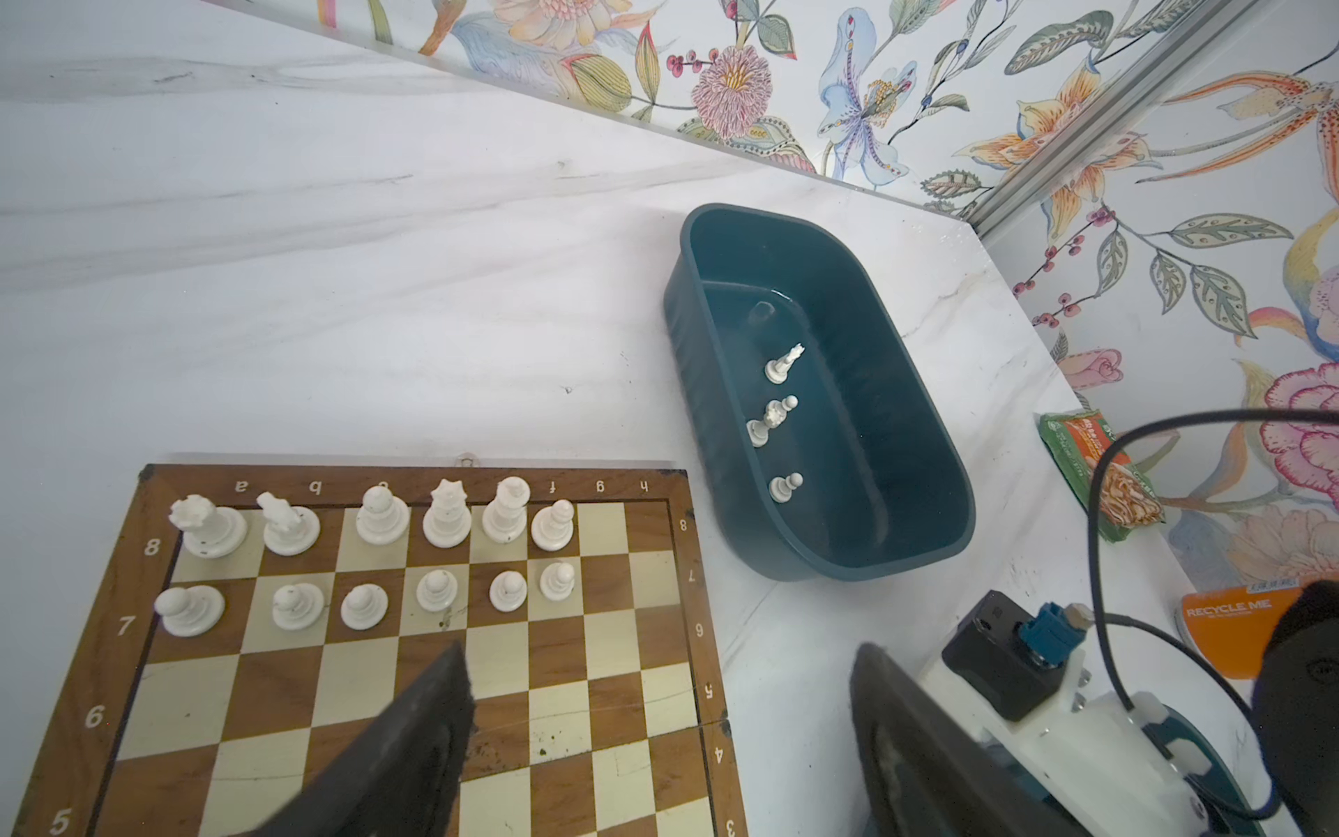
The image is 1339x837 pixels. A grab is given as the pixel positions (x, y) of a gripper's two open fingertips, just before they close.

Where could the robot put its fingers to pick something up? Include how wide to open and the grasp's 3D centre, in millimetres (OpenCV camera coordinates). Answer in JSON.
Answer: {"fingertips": [[384, 479], [384, 561]], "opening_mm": 34, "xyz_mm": [-120, 46, 202]}

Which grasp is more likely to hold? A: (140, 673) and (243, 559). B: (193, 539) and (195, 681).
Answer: A

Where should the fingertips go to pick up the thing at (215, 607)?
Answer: [[151, 588], [224, 638]]

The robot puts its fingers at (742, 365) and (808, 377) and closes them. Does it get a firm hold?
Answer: Yes

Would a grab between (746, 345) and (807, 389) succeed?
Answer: Yes

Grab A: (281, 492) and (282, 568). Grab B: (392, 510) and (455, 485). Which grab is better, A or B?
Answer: A

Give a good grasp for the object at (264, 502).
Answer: [[278, 566], [319, 501]]

